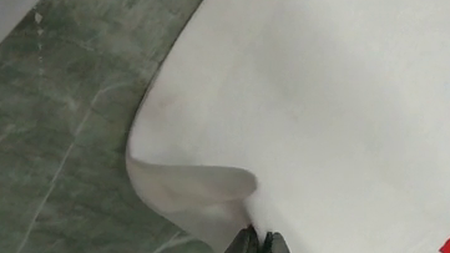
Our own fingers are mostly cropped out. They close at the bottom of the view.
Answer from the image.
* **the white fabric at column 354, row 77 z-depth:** 0.22 m
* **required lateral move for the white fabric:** right
